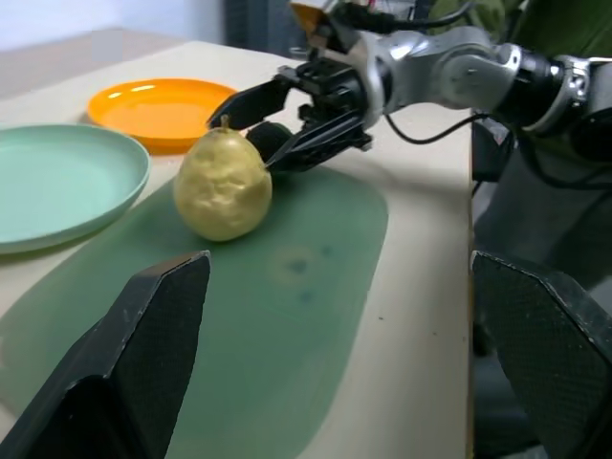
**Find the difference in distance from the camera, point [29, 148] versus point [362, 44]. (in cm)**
9.6 centimetres

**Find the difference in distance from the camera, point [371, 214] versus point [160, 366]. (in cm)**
28.9 centimetres

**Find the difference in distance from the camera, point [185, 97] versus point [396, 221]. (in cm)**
18.8 centimetres

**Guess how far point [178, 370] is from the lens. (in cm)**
7.9 centimetres

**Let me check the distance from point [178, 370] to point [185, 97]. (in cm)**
53.8 centimetres

